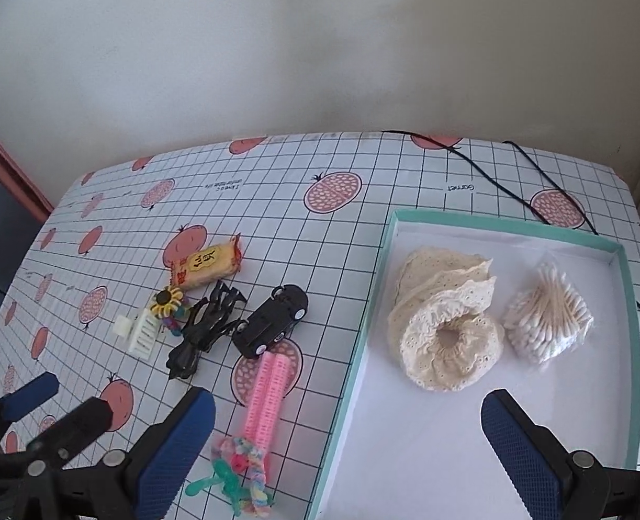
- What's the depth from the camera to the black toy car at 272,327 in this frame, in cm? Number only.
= 26.2
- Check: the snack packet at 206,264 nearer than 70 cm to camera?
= Yes.
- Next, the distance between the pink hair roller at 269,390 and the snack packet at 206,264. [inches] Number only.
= 6.0
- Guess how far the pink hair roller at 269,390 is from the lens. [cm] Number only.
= 23.2
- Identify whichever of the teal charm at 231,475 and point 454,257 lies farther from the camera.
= point 454,257
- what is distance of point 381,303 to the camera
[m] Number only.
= 0.271
